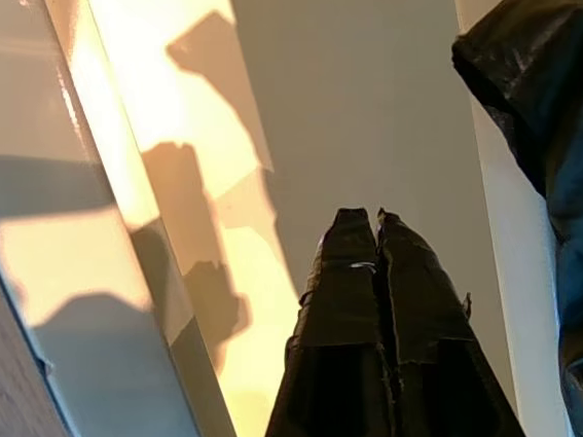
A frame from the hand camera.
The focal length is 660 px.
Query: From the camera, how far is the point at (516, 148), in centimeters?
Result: It's roughly 11.1 cm from the lens.
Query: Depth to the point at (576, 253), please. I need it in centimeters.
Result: It's roughly 11.6 cm from the lens.
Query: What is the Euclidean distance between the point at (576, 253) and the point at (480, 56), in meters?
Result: Somewhere around 0.041 m.
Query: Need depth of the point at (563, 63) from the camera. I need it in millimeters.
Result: I'd estimate 96 mm.
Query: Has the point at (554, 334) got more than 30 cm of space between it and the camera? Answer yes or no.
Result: No
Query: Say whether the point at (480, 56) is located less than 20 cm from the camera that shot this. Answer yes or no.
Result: Yes
